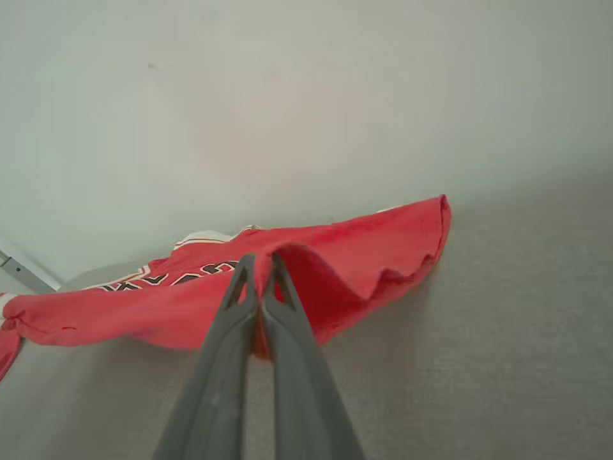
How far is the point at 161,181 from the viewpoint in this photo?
21.53 inches

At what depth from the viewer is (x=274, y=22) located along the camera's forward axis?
1.170 ft

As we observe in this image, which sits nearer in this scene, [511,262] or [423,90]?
[511,262]

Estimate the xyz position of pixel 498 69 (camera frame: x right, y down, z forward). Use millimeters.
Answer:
(185, -155, 332)

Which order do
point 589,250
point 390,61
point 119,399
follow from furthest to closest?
point 390,61
point 119,399
point 589,250

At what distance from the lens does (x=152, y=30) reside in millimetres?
394

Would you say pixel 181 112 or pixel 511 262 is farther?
pixel 181 112

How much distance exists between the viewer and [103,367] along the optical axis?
30.9 centimetres

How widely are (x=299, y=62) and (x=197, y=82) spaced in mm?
146

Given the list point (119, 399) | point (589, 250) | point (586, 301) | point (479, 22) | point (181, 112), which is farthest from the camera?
point (181, 112)

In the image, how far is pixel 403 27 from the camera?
13.02 inches

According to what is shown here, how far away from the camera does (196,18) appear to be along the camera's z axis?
0.37 meters

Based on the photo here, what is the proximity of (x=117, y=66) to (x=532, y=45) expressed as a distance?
501 millimetres

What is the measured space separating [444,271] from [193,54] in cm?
38.8

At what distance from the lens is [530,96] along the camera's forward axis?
1.111 feet

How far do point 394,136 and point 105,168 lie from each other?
1.660 feet

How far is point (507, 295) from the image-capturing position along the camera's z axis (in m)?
0.22

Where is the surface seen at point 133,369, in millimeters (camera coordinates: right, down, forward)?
(-176, 142, 290)

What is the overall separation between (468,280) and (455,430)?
0.362ft

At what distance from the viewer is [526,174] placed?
38.3 centimetres

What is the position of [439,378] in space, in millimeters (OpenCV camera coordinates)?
(80, 89, 190)

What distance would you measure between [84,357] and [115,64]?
1.328 ft

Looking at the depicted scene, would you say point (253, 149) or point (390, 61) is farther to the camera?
point (253, 149)
